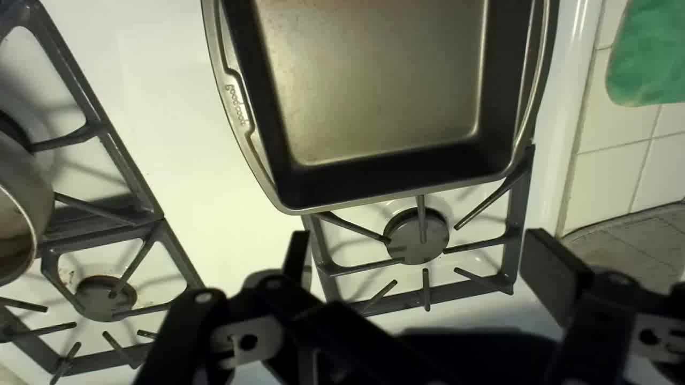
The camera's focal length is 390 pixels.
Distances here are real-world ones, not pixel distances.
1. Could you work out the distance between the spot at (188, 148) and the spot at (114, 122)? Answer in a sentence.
From the spot at (188, 148) to the spot at (114, 122) it is 6.8 centimeters.
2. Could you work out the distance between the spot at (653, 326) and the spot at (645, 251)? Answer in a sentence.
From the spot at (653, 326) to the spot at (645, 251) it is 51.4 centimeters.
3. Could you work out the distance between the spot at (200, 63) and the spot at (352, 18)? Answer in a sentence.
From the spot at (200, 63) to the spot at (352, 18) it is 13.7 centimeters.
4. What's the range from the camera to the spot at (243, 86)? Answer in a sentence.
The camera's distance to the spot at (243, 86) comes out to 29.8 centimeters.
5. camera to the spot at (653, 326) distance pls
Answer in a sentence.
The picture puts the spot at (653, 326) at a depth of 11.2 centimeters.
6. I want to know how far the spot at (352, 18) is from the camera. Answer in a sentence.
In this image, the depth of the spot at (352, 18) is roughly 33.0 centimeters.
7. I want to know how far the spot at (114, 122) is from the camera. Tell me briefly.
The depth of the spot at (114, 122) is 36.5 centimeters.
